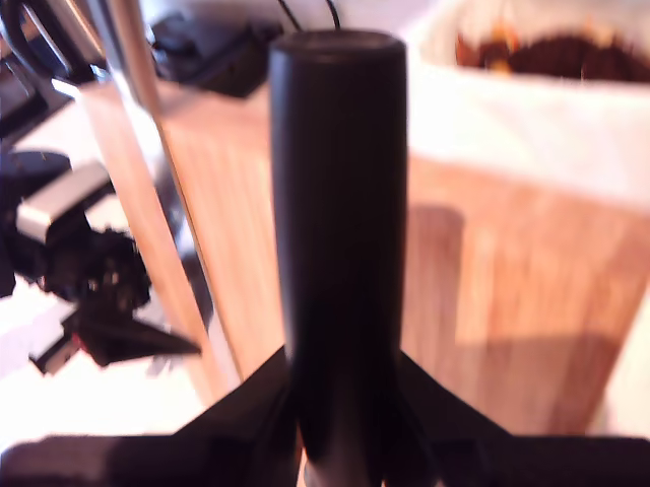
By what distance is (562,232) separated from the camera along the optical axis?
11.1 centimetres

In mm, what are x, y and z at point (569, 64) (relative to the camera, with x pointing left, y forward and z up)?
(-164, 320, 124)

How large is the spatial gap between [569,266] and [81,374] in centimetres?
50.6

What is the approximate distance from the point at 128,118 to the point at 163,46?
0.62 metres

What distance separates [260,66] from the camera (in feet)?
2.35

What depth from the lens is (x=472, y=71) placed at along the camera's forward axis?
1.197ft

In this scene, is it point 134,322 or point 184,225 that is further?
point 134,322

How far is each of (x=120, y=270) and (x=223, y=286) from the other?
16.5 cm

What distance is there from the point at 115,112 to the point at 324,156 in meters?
0.20

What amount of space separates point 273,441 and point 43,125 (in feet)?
3.43

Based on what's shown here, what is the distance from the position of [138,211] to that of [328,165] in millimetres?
239

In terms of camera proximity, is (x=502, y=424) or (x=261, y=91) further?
(x=261, y=91)

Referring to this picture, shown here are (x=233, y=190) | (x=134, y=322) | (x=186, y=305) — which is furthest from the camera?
(x=134, y=322)

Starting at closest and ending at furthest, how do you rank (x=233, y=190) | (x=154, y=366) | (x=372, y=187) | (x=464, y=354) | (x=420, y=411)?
(x=372, y=187), (x=420, y=411), (x=464, y=354), (x=233, y=190), (x=154, y=366)

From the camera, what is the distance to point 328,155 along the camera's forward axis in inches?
2.46

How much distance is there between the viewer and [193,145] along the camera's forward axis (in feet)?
0.61

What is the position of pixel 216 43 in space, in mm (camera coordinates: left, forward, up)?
(174, 707, 306)

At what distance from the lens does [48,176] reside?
341mm

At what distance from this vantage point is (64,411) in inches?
18.01

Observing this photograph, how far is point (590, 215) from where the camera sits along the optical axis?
11.5 centimetres

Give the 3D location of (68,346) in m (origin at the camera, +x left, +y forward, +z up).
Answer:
(0.192, 0.339, -0.076)

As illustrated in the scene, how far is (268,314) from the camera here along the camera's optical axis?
22.5 centimetres

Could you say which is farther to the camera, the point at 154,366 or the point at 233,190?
the point at 154,366
